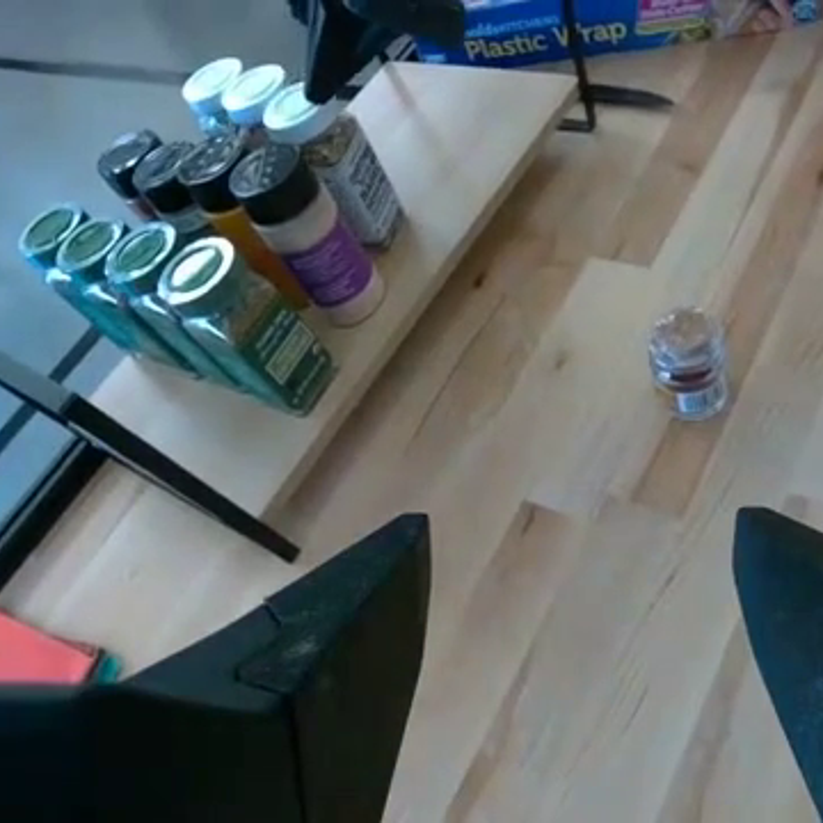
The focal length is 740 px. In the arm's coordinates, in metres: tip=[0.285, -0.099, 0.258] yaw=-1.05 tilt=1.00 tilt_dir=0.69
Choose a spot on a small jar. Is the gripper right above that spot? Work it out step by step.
Small jar: pixel (686, 344)
Where the gripper would land: (688, 815)
Gap right in the image ≈ 0.032 m
Gap up in the image ≈ 0.204 m
Image right, in the arm's axes = (cos(yaw), sin(yaw)) = (cos(-1.05), sin(-1.05)) = (0.498, -0.867)
Image up, in the arm's axes = (-sin(yaw), cos(yaw)) = (0.867, 0.498)
Move = gap right × image right + gap up × image up = 0.032 × (0.498, -0.867) + 0.204 × (0.867, 0.498) = (0.193, 0.074) m
Goal = tip + move = (0.285, -0.099) + (0.193, 0.074) = (0.478, -0.025) m
Distance to move = √(0.193² + 0.074²) = 0.207 m
Lined up (within 0.02 m)? 0.207 ≥ 0.02, so no
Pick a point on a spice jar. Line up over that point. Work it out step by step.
Spice jar: pixel (314, 126)
Where the gripper would land: (688, 815)
Gap right in the image ≈ -0.159 m
Gap up in the image ≈ 0.345 m
Image right, in the arm's axes = (cos(yaw), sin(yaw)) = (cos(-1.05), sin(-1.05)) = (0.498, -0.867)
Image up, in the arm's axes = (-sin(yaw), cos(yaw)) = (0.867, 0.498)
Move = gap right × image right + gap up × image up = -0.159 × (0.498, -0.867) + 0.345 × (0.867, 0.498) = (0.220, 0.310) m
Goal = tip + move = (0.285, -0.099) + (0.220, 0.310) = (0.505, 0.211) m
Distance to move = √(0.220² + 0.310²) = 0.380 m
Lined up to begin with (within 0.02 m)? 0.380 ≥ 0.02, so no
